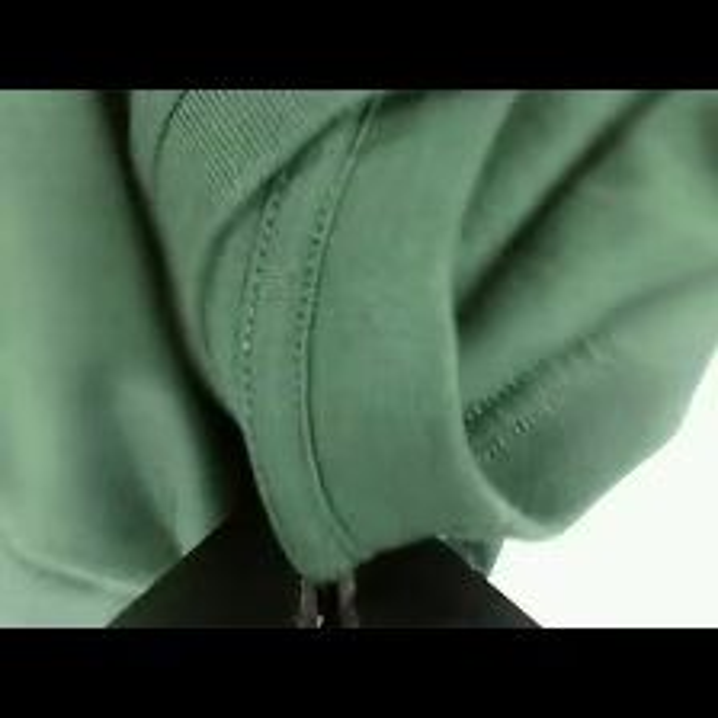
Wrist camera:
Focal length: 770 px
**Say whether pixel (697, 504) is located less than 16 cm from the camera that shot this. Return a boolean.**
False

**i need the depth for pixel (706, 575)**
Approximately 24.9 cm

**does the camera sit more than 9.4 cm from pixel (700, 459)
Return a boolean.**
True

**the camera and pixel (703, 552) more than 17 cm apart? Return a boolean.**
True

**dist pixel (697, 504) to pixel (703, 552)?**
Approximately 2.0 cm

